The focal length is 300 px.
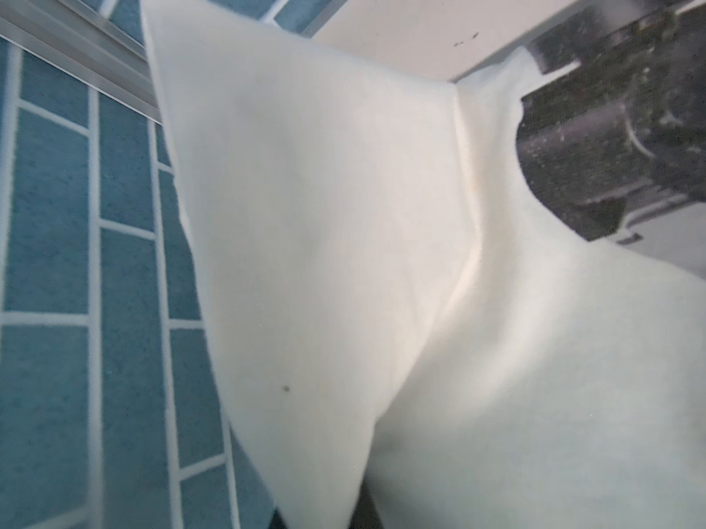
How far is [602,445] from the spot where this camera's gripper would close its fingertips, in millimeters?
76

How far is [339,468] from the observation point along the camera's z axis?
7.4cm

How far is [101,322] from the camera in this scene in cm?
17.0

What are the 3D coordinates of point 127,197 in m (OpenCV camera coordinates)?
(-0.175, -0.048, 0.216)

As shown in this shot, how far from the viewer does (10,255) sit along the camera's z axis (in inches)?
5.70

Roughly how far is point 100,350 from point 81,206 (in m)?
0.093

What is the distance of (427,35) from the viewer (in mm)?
178

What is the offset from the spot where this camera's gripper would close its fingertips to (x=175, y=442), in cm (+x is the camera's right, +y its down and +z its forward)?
(-11.1, 5.5, 9.3)

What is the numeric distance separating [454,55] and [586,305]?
0.125 m

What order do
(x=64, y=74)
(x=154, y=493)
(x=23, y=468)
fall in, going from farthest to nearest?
(x=64, y=74)
(x=154, y=493)
(x=23, y=468)

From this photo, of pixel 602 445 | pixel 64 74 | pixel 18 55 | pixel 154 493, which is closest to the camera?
pixel 602 445

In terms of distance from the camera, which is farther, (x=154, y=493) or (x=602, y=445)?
(x=154, y=493)

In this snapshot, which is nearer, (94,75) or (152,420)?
(152,420)

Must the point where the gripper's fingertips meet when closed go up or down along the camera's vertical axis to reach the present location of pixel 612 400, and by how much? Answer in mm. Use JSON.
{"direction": "up", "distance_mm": 25}

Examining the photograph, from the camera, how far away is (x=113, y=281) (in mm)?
185

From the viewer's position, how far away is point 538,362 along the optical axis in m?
0.089

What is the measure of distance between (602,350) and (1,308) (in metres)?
0.255

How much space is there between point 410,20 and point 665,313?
7.36 inches

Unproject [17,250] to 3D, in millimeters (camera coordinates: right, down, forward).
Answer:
(-189, -8, 148)

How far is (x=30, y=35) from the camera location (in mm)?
181

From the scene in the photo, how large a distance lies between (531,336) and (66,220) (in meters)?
0.254

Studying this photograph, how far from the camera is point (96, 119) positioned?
0.216m

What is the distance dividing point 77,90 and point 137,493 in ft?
0.875

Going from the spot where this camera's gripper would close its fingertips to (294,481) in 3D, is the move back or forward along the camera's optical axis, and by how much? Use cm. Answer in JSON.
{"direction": "back", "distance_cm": 2.2}

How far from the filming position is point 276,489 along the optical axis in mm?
64

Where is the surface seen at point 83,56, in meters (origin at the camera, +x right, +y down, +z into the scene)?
(-0.192, -0.139, 0.203)
